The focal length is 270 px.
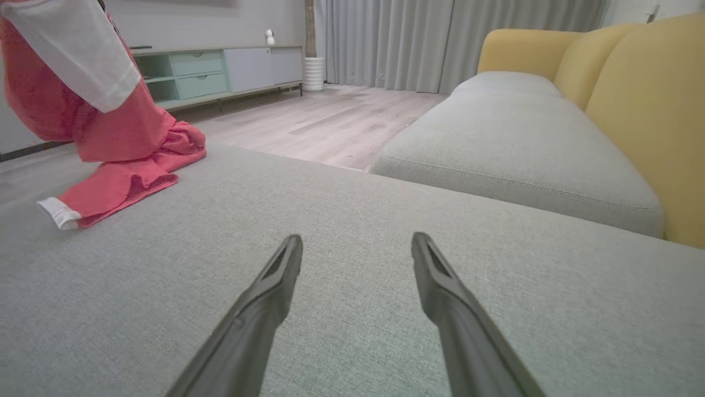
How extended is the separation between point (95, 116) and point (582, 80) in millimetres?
1752

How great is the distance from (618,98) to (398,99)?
2.409 metres

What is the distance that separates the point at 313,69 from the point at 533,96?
2.713 meters

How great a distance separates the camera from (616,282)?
0.722 ft

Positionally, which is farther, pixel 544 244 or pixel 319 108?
pixel 319 108

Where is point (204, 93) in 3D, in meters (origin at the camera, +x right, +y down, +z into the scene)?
(-1.135, -0.969, 2.042)

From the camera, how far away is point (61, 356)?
173mm

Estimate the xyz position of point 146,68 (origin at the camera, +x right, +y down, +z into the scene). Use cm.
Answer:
(-145.0, -106.5, 184.5)

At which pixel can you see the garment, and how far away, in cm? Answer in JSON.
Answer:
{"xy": [110, 144], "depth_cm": 35.8}

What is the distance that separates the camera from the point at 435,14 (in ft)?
9.941

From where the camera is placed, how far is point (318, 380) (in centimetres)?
15.6

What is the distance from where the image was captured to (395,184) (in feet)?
1.273

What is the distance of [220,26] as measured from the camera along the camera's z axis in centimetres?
237.4

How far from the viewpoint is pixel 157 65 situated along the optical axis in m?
1.812

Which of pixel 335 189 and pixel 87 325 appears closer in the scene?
pixel 87 325

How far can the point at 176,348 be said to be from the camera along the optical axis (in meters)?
0.174

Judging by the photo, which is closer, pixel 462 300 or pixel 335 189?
pixel 462 300

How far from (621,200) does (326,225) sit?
524mm
